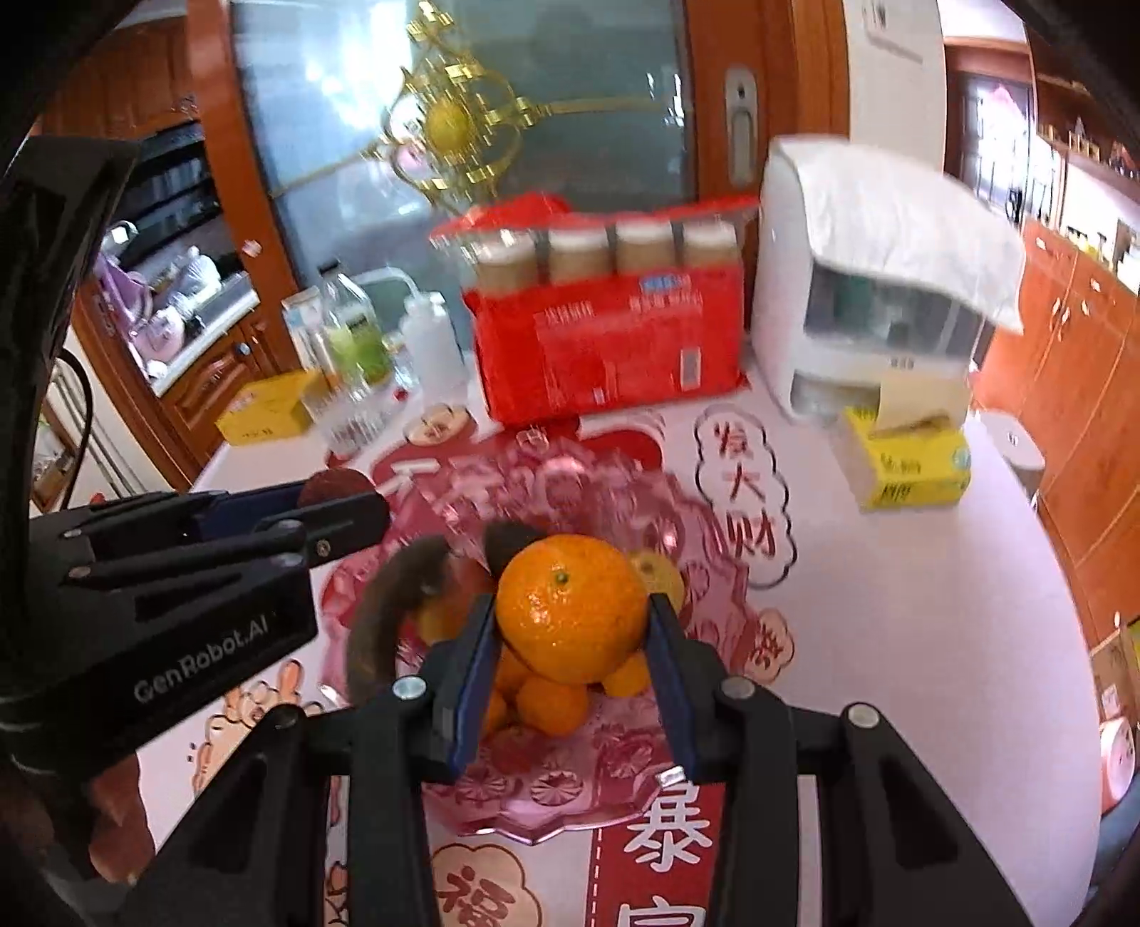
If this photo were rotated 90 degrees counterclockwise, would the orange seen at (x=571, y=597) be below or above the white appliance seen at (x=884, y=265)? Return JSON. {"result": "below"}
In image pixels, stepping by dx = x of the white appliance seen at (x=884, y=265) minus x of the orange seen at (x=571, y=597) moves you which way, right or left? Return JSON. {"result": "right"}
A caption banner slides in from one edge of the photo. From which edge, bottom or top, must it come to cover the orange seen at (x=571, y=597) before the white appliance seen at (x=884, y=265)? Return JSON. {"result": "bottom"}
